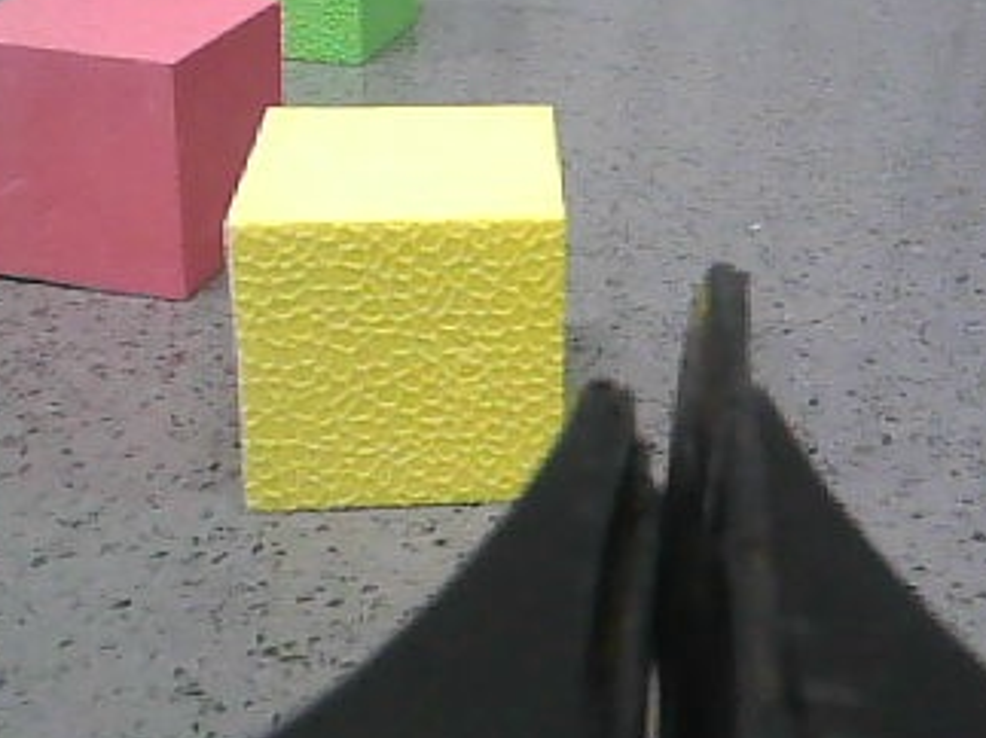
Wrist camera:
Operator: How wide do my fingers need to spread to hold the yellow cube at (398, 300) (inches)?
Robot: Approximately 2.3 in
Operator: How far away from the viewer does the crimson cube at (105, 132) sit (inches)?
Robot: Approximately 13.8 in
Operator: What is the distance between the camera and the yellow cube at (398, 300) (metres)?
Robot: Approximately 0.271 m
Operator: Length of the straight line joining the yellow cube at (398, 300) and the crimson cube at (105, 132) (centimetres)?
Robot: Approximately 11.9 cm
